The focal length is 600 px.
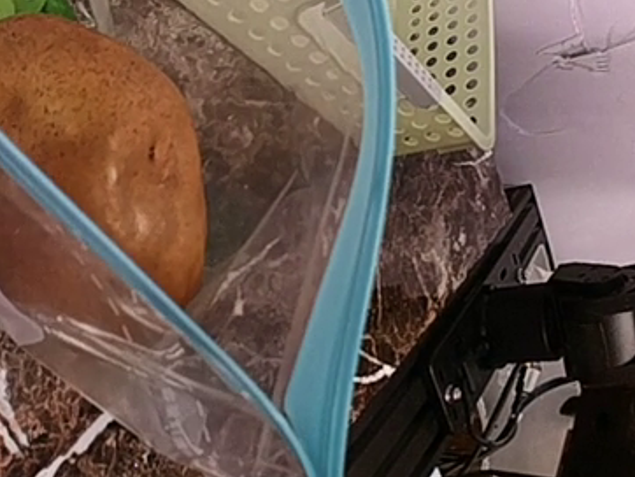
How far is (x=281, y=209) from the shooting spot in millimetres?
293

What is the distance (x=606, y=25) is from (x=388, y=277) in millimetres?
354

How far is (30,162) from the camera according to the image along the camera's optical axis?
0.108m

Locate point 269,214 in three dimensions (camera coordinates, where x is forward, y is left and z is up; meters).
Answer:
(0.288, 0.023, 0.011)

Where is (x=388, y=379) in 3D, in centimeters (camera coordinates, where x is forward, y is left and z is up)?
(37.2, -4.5, -8.9)

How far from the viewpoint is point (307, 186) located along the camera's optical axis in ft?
0.998

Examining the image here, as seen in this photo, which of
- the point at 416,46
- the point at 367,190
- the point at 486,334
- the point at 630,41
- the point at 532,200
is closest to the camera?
the point at 367,190

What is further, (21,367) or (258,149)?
(258,149)

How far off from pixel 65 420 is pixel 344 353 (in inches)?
6.50

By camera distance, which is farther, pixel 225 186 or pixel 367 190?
pixel 225 186

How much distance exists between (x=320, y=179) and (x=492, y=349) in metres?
0.228

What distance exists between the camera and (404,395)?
0.382 meters

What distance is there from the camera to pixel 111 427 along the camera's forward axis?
0.223m

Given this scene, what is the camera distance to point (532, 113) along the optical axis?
1.958ft

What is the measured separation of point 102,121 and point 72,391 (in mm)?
137

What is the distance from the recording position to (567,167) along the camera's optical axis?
1.986 feet

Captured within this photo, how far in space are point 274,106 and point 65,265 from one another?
0.727 feet

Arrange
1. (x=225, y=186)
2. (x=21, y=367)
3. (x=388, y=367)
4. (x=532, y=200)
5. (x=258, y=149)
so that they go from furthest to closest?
(x=532, y=200) > (x=388, y=367) > (x=258, y=149) > (x=225, y=186) > (x=21, y=367)

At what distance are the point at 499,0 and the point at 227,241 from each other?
436 mm

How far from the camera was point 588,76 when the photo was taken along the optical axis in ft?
1.796

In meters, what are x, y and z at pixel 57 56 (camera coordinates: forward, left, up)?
(0.113, 0.054, 0.037)

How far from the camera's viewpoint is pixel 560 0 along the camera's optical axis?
52.7cm

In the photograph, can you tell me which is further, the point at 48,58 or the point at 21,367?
the point at 21,367
